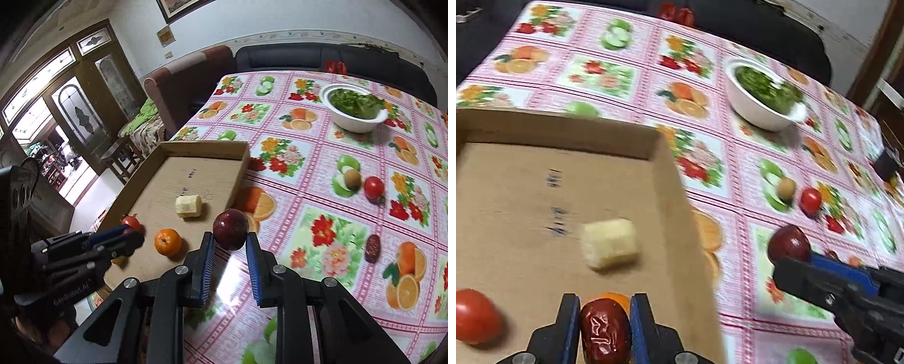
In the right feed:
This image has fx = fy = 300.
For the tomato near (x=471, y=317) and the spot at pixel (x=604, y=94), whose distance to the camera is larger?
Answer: spot at pixel (x=604, y=94)
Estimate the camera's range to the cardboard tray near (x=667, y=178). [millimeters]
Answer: 267
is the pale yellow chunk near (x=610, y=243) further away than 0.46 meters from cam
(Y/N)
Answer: N
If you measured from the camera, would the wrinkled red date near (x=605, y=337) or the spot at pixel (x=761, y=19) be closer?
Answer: wrinkled red date near (x=605, y=337)
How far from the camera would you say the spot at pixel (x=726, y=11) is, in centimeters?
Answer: 132.6
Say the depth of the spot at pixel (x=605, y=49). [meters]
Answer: 0.440
